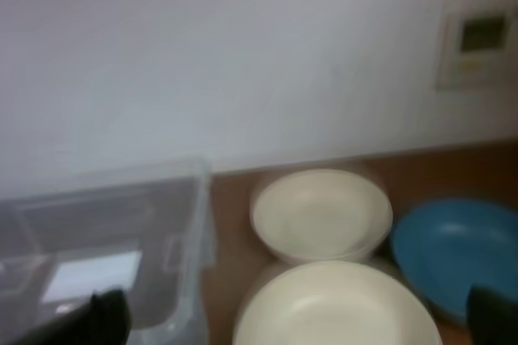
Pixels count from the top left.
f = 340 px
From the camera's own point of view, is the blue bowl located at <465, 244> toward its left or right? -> right
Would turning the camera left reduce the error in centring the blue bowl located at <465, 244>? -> no
